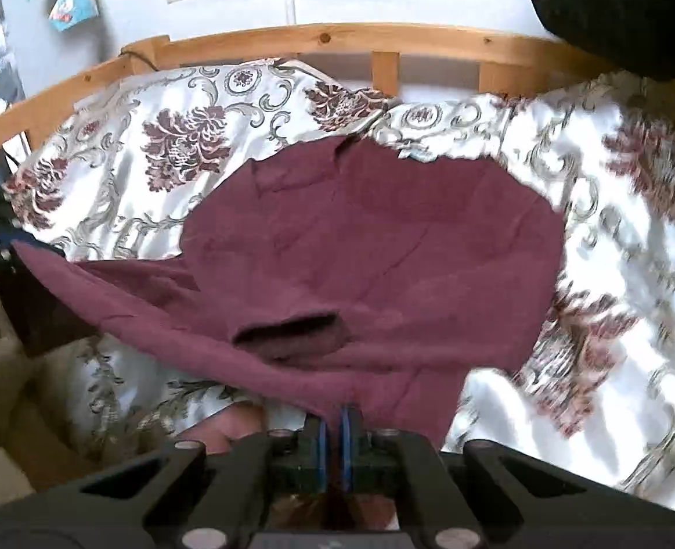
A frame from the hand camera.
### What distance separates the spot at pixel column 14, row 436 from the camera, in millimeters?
277 mm

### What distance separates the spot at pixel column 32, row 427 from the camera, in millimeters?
294 mm

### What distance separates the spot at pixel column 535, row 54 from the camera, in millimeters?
596 mm

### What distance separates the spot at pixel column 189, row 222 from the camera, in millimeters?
525 mm

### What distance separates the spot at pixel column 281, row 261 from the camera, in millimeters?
459 mm

